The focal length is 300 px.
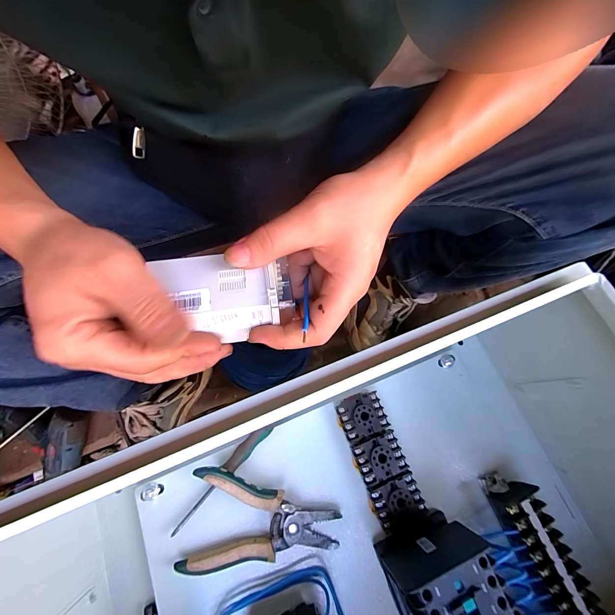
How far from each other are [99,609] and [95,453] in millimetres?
419

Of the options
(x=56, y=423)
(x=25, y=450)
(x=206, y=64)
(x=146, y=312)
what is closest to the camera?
(x=146, y=312)

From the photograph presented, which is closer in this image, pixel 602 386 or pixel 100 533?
pixel 602 386

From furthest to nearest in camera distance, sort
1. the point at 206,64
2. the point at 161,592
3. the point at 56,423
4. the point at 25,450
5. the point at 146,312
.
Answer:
the point at 25,450 → the point at 56,423 → the point at 161,592 → the point at 206,64 → the point at 146,312

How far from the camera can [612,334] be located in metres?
0.23

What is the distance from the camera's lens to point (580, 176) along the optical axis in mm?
229

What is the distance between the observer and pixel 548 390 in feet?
1.09

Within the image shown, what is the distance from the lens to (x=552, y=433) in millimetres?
345

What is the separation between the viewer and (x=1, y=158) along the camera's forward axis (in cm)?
22.3

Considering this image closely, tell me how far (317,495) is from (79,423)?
0.48 m

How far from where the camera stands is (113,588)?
1.001 ft

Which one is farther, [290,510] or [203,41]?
[290,510]

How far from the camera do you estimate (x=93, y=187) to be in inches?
11.83

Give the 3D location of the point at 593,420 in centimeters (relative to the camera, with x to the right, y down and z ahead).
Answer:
(27.5, 10.9, 29.3)

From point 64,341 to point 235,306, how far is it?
8.8 centimetres

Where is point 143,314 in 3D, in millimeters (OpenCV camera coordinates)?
(-87, 4, 158)

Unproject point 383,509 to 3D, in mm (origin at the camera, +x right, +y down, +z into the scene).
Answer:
(78, 209, 316)

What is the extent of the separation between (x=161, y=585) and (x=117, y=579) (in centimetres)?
4.9

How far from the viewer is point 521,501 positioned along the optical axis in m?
0.31

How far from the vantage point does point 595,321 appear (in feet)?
0.81

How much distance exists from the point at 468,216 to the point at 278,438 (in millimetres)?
311

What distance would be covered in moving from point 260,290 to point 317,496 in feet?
0.87

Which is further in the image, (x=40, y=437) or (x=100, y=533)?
(x=40, y=437)
